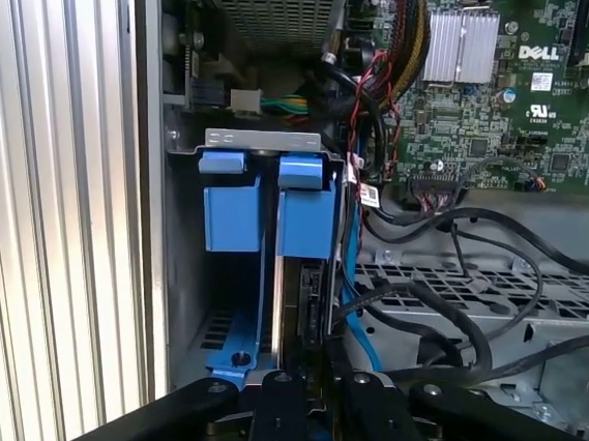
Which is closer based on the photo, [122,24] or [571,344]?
[571,344]

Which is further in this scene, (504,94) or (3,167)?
(3,167)

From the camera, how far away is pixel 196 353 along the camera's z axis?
0.702 feet

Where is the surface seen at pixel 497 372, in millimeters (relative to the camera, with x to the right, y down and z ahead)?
(111, 83, 226)

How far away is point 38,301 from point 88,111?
16.4cm

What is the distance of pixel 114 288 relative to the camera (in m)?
0.332

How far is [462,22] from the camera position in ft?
0.882

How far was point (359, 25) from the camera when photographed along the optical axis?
265 millimetres

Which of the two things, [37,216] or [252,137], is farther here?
[37,216]

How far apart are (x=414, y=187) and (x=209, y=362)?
0.181 metres

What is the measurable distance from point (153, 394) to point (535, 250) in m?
0.283

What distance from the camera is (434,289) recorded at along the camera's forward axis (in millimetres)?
267

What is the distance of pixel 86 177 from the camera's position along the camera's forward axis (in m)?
0.314

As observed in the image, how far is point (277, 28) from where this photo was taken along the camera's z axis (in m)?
0.199

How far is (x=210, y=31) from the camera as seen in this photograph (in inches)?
6.80

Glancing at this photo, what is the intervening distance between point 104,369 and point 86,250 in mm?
106

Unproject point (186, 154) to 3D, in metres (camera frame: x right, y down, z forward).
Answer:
(-0.042, -0.026, 0.160)

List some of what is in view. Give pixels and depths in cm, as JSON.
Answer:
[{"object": "disk", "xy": [312, 285], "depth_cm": 16.8}]
